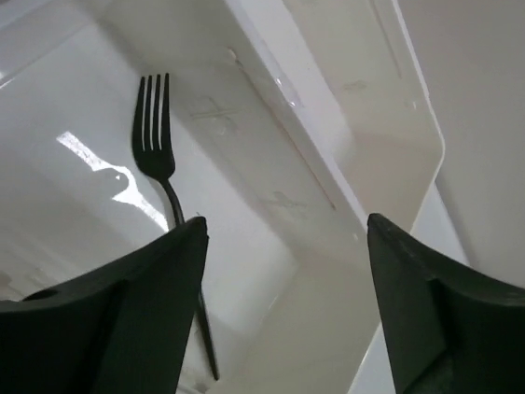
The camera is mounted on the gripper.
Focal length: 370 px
(1) How far must the arm move sideways so the gripper is aligned with the dark fork?
[A] right by 81 millimetres
[B] left by 81 millimetres
Solution: [B]
(2) In gripper-forward terms, how far away is the dark fork from the tips?
[A] 72 millimetres
[B] 153 millimetres
[C] 33 millimetres
Solution: [A]
